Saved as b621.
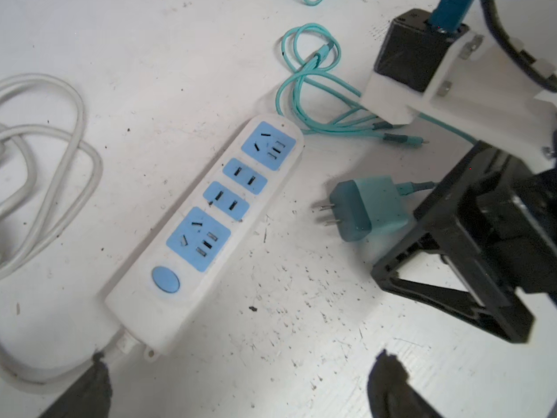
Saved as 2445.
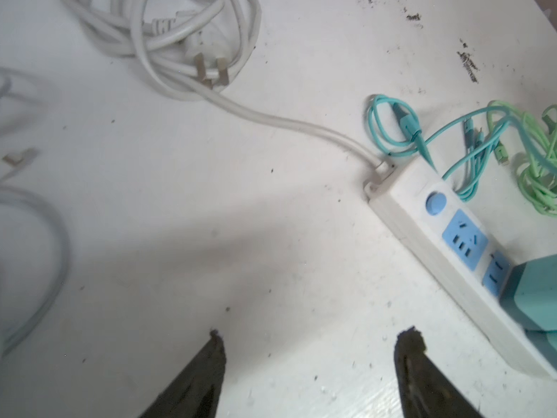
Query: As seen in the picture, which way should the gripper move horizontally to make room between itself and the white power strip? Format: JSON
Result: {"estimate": "left"}
